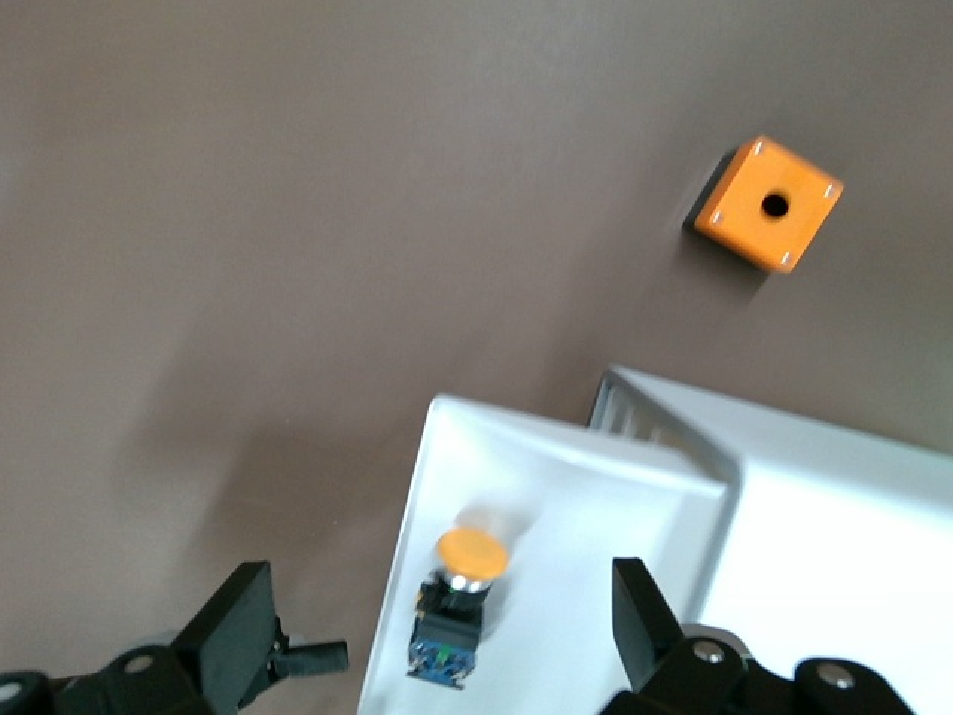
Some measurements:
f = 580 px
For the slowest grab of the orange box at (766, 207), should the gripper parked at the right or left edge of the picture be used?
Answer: left
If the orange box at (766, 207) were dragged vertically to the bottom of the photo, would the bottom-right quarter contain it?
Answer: yes
